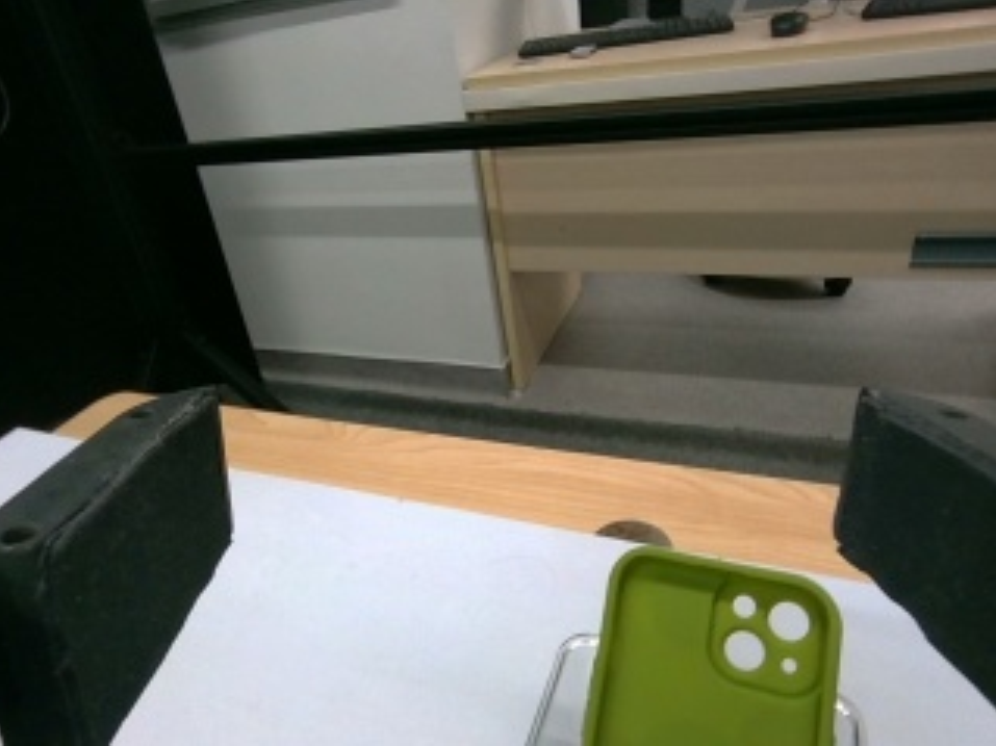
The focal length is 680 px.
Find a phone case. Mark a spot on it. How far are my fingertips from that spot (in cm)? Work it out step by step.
Where the fingertips would meet: at (523, 421), depth ≈ 11.2 cm
Phone case: at (716, 660), depth ≈ 23.2 cm
Forward = object depth − fingertip depth = 23.2 − 11.2 = 12.0 cm
Right of the fingertips ≈ 7.6 cm
Down from the fingertips ≈ 9.1 cm
Distance = √(forward² + right² + down²) = √(12.0² + 7.6² + 9.1²) = 16.9 cm
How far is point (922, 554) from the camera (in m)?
0.08
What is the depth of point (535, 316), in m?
1.74
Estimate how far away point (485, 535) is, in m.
0.41
